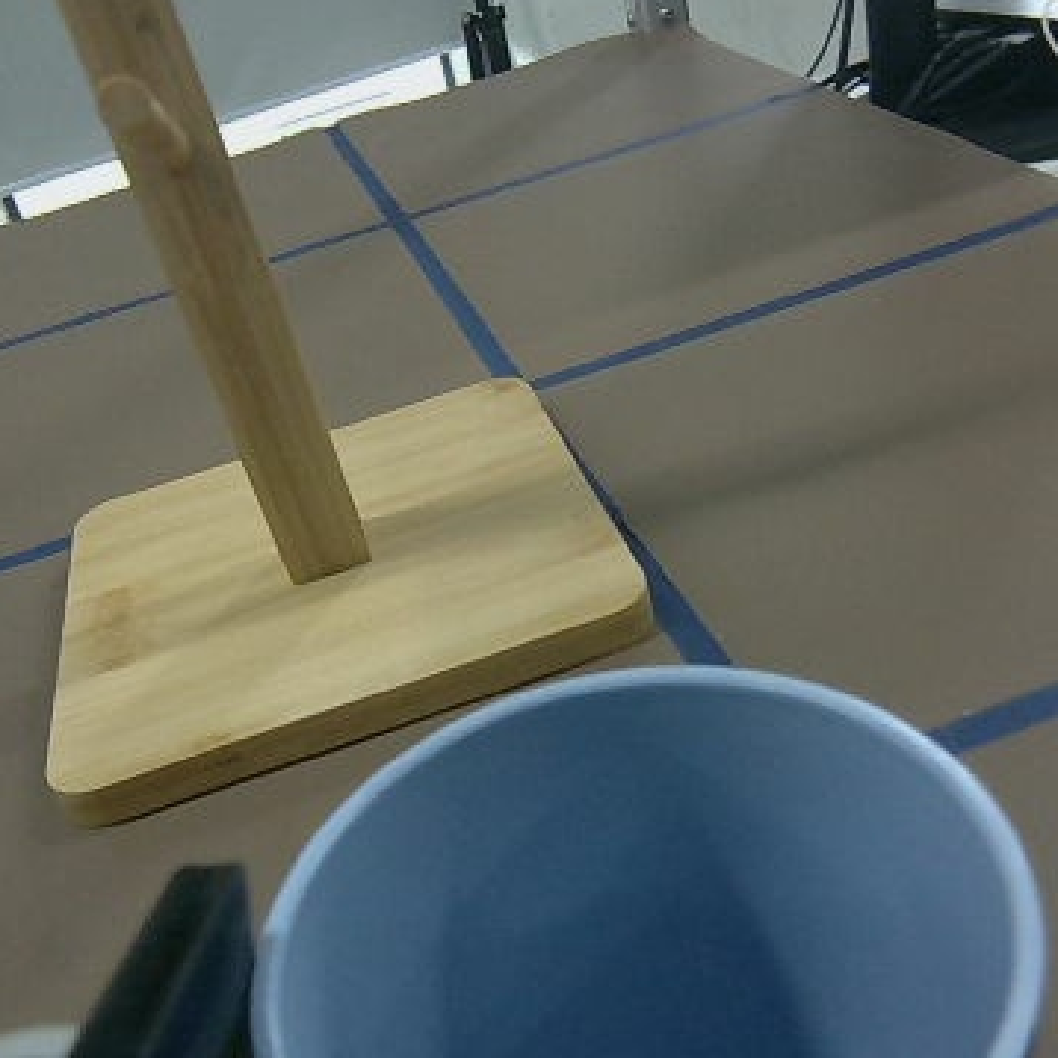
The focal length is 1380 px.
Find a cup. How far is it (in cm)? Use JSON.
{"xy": [651, 973], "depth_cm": 18.2}
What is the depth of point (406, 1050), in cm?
16.3
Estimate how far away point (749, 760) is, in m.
0.164
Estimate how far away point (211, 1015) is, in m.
0.129
